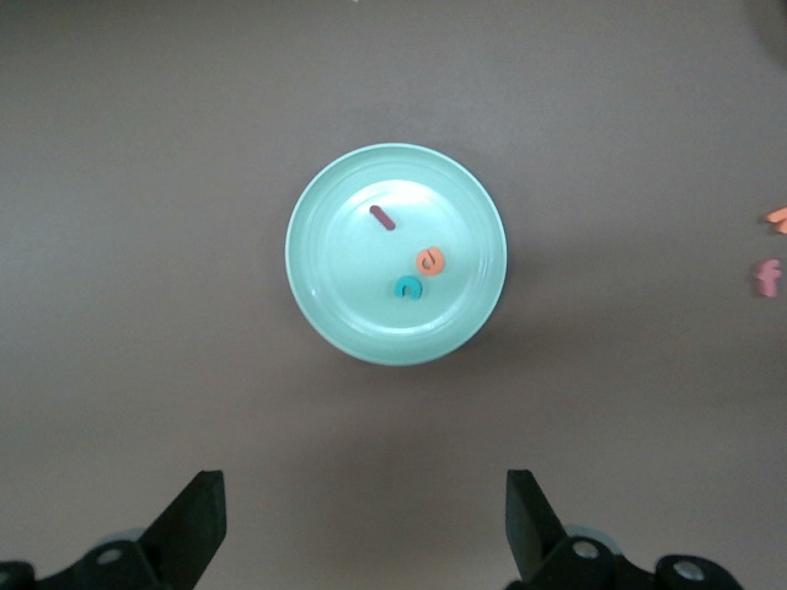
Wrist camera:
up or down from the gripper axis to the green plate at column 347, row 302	up
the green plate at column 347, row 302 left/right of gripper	left
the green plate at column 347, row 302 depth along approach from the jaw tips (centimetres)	29.2
